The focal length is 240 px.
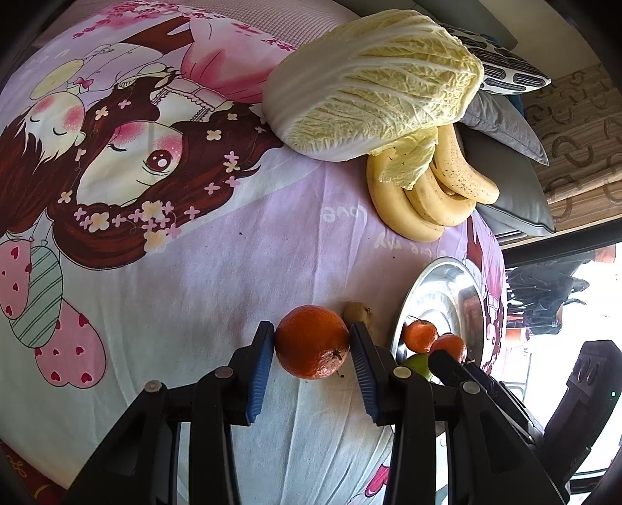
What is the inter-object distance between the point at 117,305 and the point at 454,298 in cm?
37.7

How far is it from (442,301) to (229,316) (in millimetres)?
267

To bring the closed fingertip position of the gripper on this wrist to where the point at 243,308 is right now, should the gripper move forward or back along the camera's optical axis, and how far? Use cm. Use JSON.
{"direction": "forward", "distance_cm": 2.8}

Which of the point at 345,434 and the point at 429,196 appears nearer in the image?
the point at 345,434

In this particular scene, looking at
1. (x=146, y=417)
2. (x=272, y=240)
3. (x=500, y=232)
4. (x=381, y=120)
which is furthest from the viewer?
(x=500, y=232)

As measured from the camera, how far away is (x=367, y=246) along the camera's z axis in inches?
8.98

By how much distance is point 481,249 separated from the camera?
1.307 ft

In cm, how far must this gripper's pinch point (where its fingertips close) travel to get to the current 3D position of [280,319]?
4.6

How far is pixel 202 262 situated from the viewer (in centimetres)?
14.9

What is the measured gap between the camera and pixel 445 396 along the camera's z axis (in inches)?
2.64

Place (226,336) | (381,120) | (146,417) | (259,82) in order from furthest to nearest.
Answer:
1. (259,82)
2. (226,336)
3. (381,120)
4. (146,417)

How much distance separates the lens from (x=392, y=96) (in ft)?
0.355

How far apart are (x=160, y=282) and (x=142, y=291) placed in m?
0.014

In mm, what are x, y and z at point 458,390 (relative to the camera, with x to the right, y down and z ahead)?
(54, 45, 66)

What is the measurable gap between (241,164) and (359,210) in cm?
11.9

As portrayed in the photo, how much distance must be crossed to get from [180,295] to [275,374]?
0.289 ft

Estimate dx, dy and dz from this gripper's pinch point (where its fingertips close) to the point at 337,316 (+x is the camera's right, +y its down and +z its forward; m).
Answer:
(0.015, -0.009, -0.008)

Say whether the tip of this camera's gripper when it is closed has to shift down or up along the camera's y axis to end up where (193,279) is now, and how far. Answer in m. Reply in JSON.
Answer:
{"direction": "up", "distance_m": 0.027}

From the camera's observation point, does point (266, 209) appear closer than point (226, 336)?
No

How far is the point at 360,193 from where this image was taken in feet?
0.755

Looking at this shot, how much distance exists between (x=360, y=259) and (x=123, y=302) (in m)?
0.199

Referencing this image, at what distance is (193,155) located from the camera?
0.153m

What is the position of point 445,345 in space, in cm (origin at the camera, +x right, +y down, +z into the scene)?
(10.5, 6.1, 15.6)

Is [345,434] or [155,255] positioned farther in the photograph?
[345,434]

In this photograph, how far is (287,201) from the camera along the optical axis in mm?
190

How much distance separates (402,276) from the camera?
249 millimetres

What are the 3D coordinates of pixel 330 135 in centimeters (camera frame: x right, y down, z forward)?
(1.5, -9.7, 15.6)
